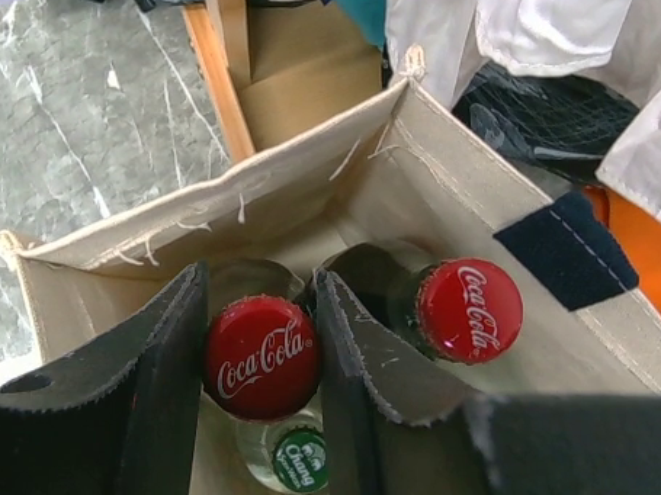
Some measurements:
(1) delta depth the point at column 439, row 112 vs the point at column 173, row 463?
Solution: 77 millimetres.
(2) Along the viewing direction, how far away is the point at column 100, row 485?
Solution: 61 millimetres.
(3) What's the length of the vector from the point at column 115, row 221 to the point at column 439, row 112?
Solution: 106 millimetres.
